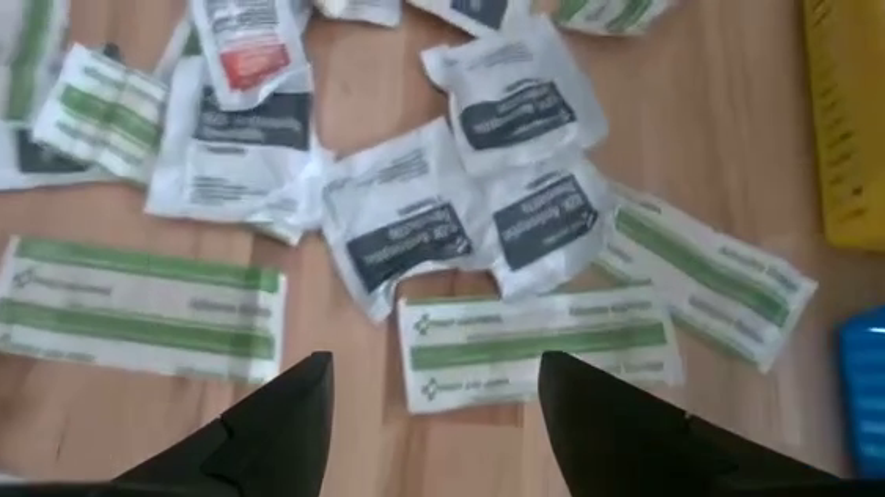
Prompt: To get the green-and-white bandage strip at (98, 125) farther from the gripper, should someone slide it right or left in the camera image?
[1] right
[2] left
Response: 2

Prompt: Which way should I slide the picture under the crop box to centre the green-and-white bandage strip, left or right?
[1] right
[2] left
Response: 1

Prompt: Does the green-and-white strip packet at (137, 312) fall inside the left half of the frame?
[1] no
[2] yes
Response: 2

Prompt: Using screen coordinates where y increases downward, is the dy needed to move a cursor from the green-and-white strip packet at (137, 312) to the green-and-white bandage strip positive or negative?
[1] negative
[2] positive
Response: 1

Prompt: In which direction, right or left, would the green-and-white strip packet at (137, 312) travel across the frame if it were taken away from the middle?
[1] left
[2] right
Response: 1

